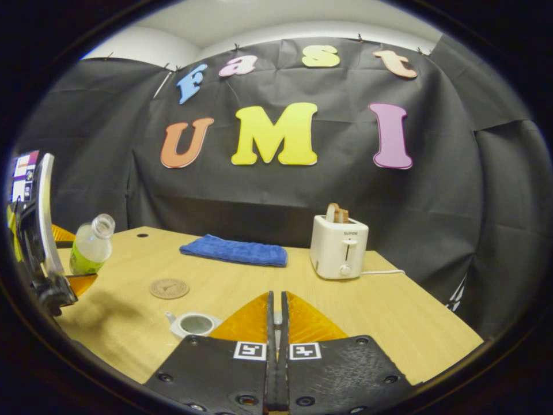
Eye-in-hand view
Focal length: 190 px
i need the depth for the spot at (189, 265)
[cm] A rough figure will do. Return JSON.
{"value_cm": 46}
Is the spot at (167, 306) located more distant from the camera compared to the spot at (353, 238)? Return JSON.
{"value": false}
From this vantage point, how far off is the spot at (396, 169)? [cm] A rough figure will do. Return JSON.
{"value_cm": 54}
